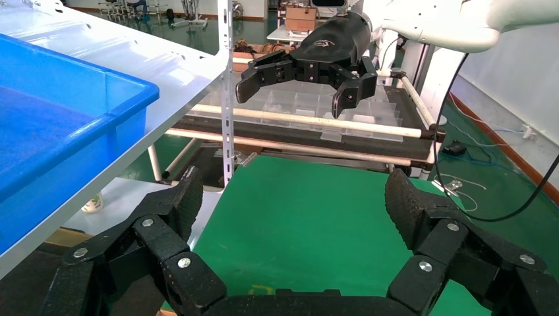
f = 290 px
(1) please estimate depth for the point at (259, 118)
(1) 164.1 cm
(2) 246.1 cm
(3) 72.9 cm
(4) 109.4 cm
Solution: 4
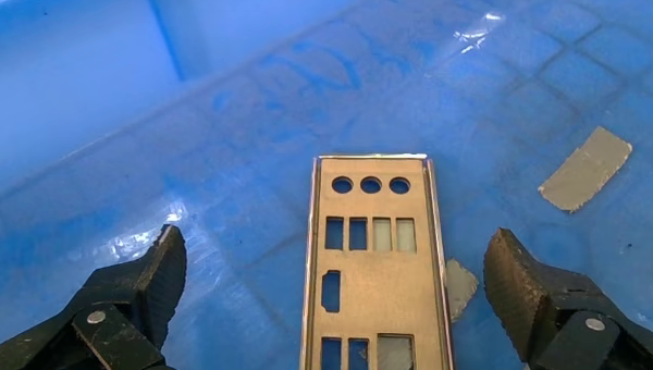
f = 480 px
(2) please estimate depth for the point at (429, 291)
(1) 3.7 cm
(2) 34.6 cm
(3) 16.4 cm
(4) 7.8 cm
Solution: 3
